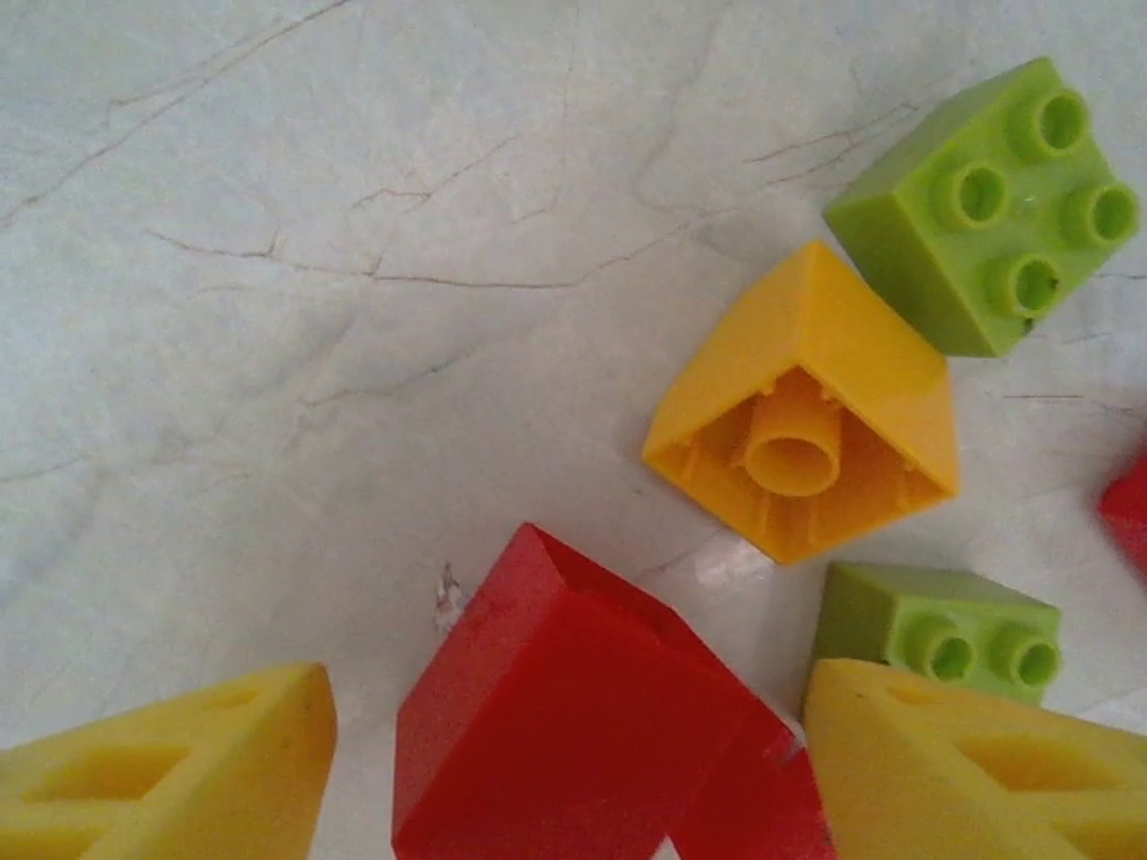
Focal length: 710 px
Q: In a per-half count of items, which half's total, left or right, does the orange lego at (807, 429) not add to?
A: left
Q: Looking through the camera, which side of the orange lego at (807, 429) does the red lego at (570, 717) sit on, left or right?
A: left
